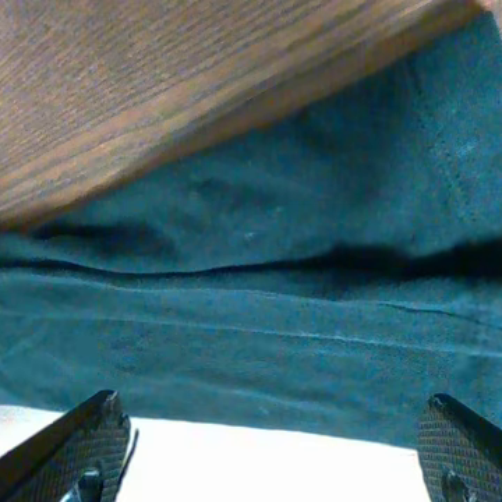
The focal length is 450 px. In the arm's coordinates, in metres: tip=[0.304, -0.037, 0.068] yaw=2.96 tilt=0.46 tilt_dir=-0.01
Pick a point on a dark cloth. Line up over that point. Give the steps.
Dark cloth: at (308, 280)
Going straight down, the gripper lands at: (370, 254)
Error right in the picture ~ -0.020 m
Error up in the picture ~ -0.014 m
Picture right, in the arm's axes = (cos(yaw), sin(yaw)) = (cos(2.96), sin(2.96)) = (-0.984, 0.181)
Picture up, in the arm's axes = (-sin(yaw), cos(yaw)) = (-0.181, -0.984)
Move = error right * picture right + error up * picture up = -0.020 * (-0.984, 0.181) + (-0.014) * (-0.181, -0.984) = (0.022, 0.010) m
Target = tip + move = (0.304, -0.037) + (0.022, 0.010) = (0.326, -0.027) m
Distance to move = sqrt(0.022**2 + 0.010**2) = 0.024 m
Lined up before the move (within 0.02 m)? 0.024 >= 0.02, so no
